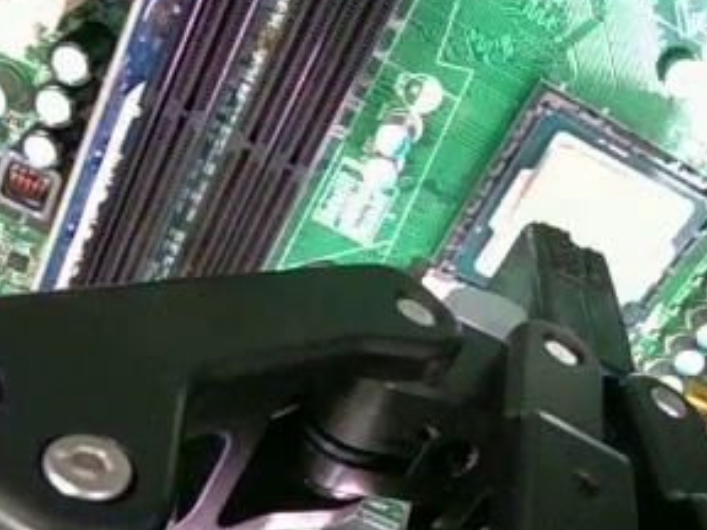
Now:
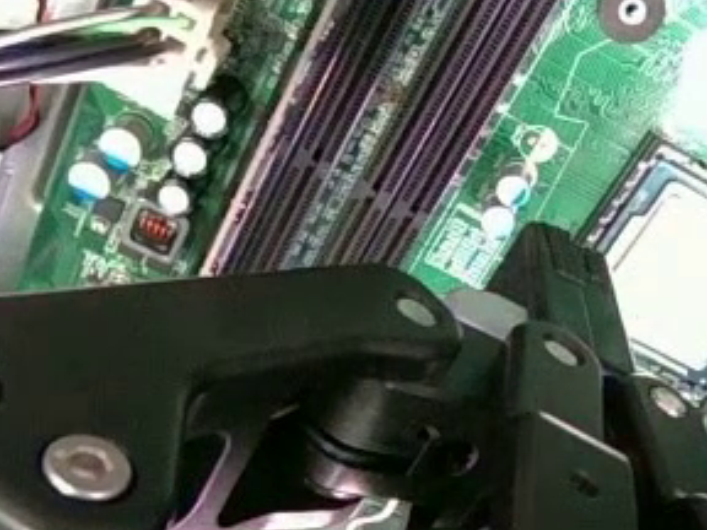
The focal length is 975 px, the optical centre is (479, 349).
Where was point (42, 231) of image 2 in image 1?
out of view
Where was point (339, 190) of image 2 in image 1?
[219, 143]
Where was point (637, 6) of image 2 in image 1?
out of view
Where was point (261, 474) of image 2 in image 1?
on the gripper
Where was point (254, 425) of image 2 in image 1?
on the gripper
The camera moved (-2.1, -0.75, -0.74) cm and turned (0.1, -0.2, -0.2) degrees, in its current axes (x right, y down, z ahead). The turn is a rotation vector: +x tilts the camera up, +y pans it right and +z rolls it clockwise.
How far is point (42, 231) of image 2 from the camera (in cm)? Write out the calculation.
In image 1: out of view, so can't triangulate
Depth ≈ 19.5 cm
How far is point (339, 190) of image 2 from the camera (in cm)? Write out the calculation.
In image 1: (219, 143)
Lens distortion: small
With the camera's turn undone = (219, 143) rotated by (-0.1, 0.2, 0.2) degrees = (223, 144)
Shift in x = 223 - 339 = -116 px
Pixels from centre = 223 - 479 = -256 px
Depth = (focal length · move right - pixels from centre · move ahead) / shift = (975 · (-2.1) - (-256) · (-0.74)) / (-116) = (-2047.5 - 189.44) / (-116) = -2236.94 / (-116) = 19.3 cm
